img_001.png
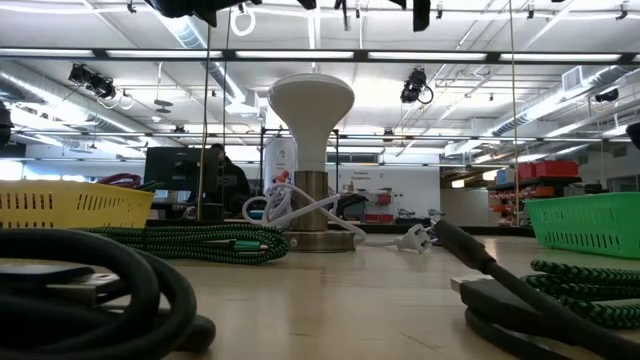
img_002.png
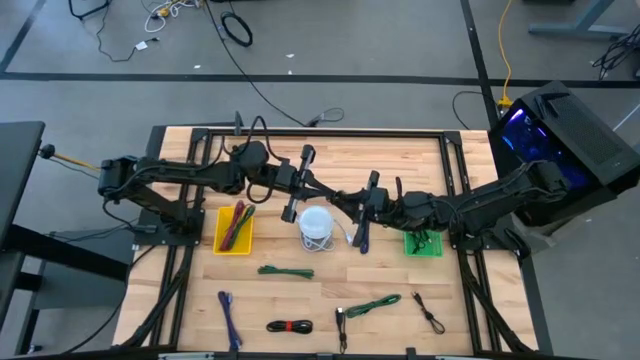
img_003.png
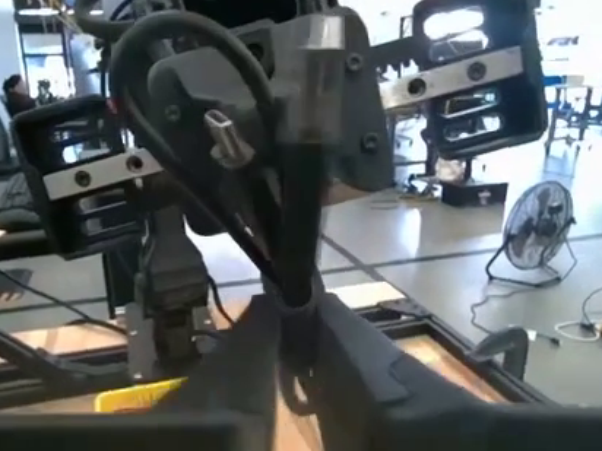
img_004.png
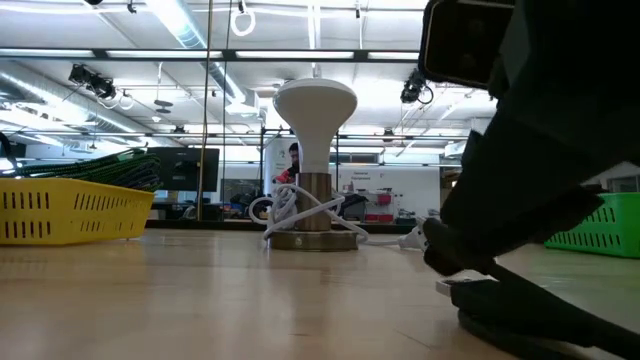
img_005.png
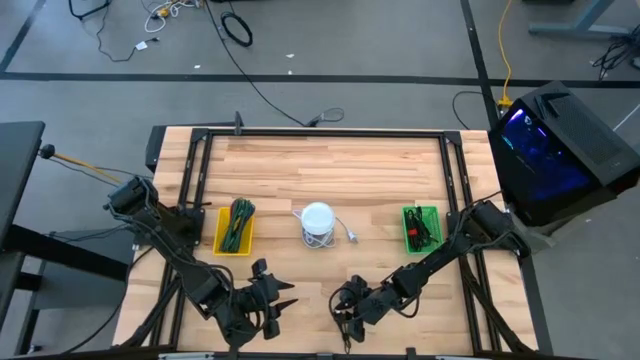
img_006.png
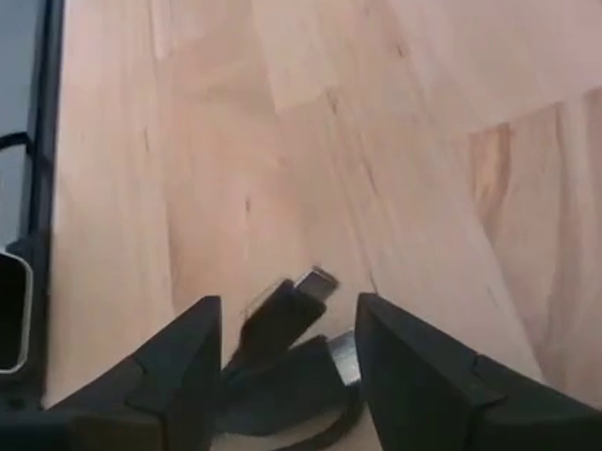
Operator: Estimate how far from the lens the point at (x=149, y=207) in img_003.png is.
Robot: About 6.9 in from the camera.
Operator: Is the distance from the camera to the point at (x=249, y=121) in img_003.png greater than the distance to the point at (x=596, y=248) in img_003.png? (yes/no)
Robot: no
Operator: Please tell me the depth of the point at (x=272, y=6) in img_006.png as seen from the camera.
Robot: The camera is 7.1 in from the point at (x=272, y=6) in img_006.png.
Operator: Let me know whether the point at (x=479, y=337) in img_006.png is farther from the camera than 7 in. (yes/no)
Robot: no
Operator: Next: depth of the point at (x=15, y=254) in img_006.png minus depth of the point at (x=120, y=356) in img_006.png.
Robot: By about 1.1 in.
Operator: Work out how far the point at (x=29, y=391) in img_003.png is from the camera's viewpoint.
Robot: 20.8 in, roughly.
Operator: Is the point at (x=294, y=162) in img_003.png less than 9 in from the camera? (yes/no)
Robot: yes
